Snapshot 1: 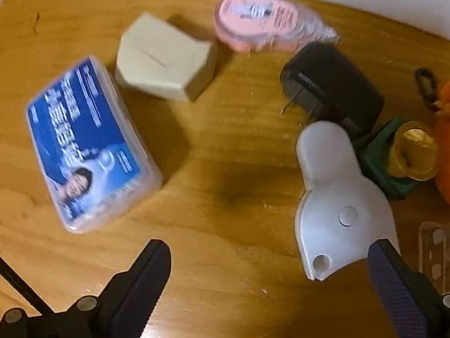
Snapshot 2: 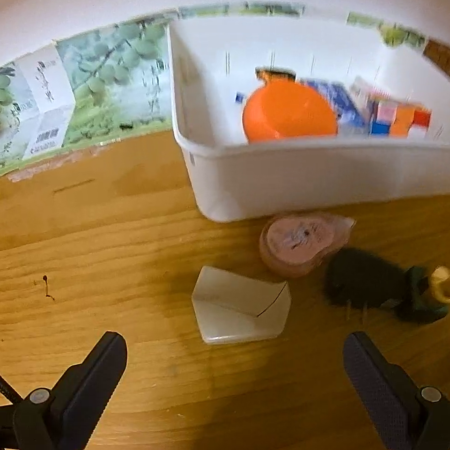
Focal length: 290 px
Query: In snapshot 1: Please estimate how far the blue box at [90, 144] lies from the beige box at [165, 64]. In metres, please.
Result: 0.058
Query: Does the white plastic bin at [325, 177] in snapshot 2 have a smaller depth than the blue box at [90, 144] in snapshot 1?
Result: No.
